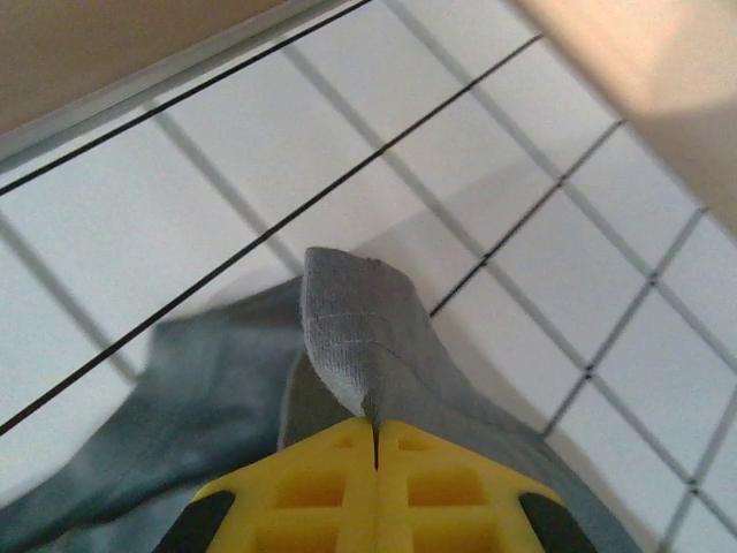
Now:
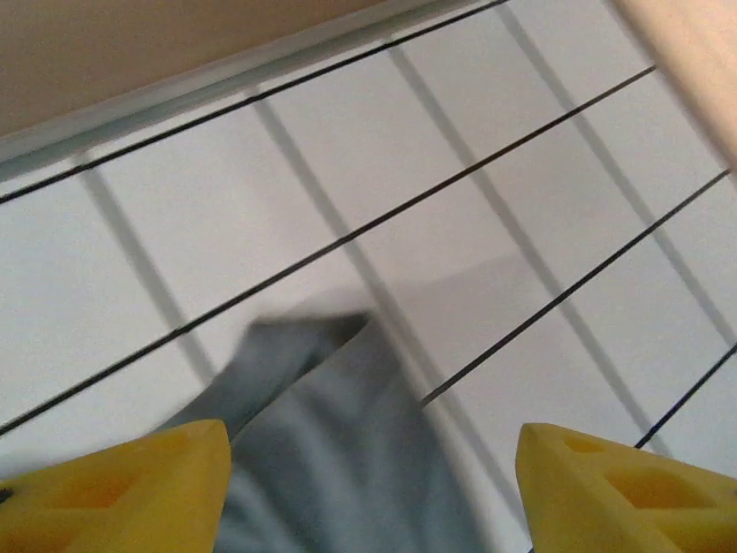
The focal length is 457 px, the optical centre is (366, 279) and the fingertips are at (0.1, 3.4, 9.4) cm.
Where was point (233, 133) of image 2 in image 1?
[135, 148]
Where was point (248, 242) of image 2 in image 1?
[165, 252]
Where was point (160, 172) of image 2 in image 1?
[63, 197]
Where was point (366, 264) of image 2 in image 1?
[288, 252]
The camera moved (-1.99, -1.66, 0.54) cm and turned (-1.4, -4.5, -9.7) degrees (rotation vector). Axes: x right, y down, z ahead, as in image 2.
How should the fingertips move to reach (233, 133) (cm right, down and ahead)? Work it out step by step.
Match in image 1: (135, 148)
Lens distortion: small
Without the rotation = (135, 148) rotated by (1.4, 4.5, 9.7) degrees = (202, 107)
Parallax in x = 202 - 233 = -31 px
Pixels from centre = 202 - 366 = -164 px
Depth = (focal length * move right - pixels from centre * move ahead) / parallax = (457 * (-1.99) - (-164) * 0.54) / (-31) = (-909.43 - (-88.56)) / (-31) = -820.87 / (-31) = 26.5 cm
Right of the camera = (x - centre x) * depth / focal length = (233 - 366) * 26.5 / 457 = -7.7 cm
Down from the camera = (y - centre y) * depth / focal length = (133 - 279) * 26.5 / 457 = -8.5 cm
From the fingertips = (right, down, depth) - fingertips = (-7.7, -8.5, 26.5) - (0.1, 3.4, 9.4) = (-7.8, -11.9, 17.1) cm
Between the fingers? no
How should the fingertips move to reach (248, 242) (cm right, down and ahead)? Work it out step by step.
Match in image 1: (165, 252)
Lens distortion: small
Without the rotation = (165, 252) rotated by (1.4, 4.5, 9.7) degrees = (214, 212)
Parallax in x = 214 - 248 = -34 px
Pixels from centre = 214 - 366 = -152 px
Depth = (focal length * move right - pixels from centre * move ahead) / parallax = (457 * (-1.99) - (-152) * 0.54) / (-34) = (-909.43 - (-82.08)) / (-34) = -827.35 / (-34) = 24.3 cm
Right of the camera = (x - centre x) * depth / focal length = (248 - 366) * 24.3 / 457 = -6.3 cm
Down from the camera = (y - centre y) * depth / focal length = (242 - 279) * 24.3 / 457 = -2.0 cm
From the fingertips = (right, down, depth) - fingertips = (-6.3, -2.0, 24.3) - (0.1, 3.4, 9.4) = (-6.4, -5.4, 14.9) cm
Between the fingers? no
